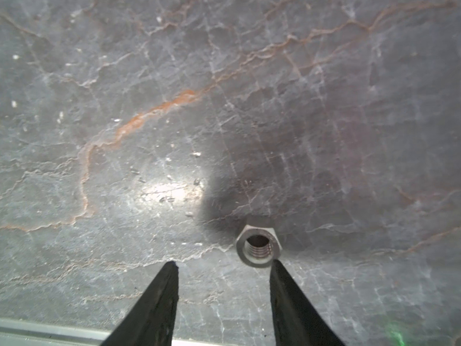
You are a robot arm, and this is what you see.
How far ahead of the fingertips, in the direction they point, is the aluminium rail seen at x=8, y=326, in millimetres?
About 37 millimetres

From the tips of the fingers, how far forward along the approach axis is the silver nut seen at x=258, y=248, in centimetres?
About 1.9 centimetres

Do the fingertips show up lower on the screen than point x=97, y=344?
No

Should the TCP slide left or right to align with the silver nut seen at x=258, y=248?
Right

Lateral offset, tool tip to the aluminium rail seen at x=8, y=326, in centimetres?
Left 19.3 centimetres

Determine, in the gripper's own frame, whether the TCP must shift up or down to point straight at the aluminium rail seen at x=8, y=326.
Down

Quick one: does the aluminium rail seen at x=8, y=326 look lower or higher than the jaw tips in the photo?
Lower

